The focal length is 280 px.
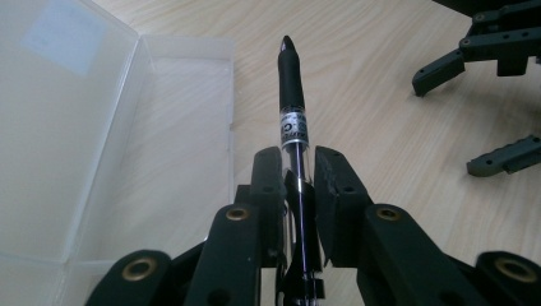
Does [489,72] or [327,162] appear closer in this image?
[327,162]

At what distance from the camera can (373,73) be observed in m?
0.25

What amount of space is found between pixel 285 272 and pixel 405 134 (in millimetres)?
170

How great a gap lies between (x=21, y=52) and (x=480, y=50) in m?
0.29

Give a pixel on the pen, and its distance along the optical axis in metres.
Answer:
(292,96), 0.112 metres

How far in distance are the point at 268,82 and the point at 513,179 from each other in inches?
7.67

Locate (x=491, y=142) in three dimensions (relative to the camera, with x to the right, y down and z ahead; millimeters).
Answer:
(174, -9, 216)

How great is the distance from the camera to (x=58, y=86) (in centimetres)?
15.3

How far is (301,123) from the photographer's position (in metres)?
0.11

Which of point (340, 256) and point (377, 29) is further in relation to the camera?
point (377, 29)

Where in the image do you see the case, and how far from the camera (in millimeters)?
(96,128), 163 millimeters

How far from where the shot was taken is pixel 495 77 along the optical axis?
10.41 inches

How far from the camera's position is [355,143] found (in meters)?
0.20

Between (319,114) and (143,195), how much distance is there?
13.5cm

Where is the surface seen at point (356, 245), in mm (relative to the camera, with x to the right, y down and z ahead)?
(24, 26, 76)

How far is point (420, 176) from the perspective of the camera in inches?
7.51

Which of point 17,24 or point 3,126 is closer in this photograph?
point 3,126

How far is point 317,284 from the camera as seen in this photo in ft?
0.26

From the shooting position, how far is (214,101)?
20.8 centimetres
